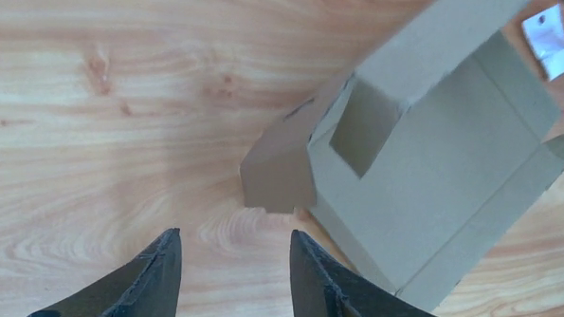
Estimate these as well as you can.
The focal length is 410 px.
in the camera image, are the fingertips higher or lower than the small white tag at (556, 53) lower
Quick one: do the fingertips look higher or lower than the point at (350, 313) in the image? higher
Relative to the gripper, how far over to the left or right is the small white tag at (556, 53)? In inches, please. 12.5 to the right
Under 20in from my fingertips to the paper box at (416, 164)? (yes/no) yes
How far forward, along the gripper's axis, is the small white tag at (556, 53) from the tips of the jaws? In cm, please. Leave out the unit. 27.9
